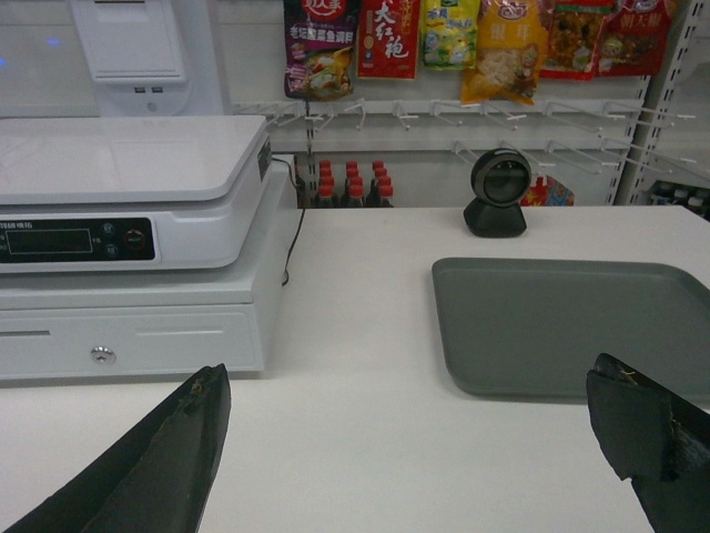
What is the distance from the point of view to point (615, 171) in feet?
4.164

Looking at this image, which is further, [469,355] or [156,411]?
[469,355]

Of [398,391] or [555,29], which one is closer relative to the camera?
[398,391]

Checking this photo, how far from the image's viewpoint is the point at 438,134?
1.185m

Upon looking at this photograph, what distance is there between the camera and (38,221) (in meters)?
0.351

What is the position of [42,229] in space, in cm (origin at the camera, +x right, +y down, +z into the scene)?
(-25.6, -3.7, 35.3)

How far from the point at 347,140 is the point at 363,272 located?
0.664m

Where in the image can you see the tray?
(566, 322)

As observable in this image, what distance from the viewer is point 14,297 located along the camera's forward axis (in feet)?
1.224

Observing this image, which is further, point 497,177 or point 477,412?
point 497,177

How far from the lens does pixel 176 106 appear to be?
63.4 cm

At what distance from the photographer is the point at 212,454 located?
95 millimetres

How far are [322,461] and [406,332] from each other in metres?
0.187

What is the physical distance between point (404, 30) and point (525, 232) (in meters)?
0.603

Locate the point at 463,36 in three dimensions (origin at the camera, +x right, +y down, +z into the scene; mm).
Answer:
(227, -558, 1033)

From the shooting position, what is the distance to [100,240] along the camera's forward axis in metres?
0.360

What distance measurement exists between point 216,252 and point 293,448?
177 millimetres

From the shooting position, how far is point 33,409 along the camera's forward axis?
404mm
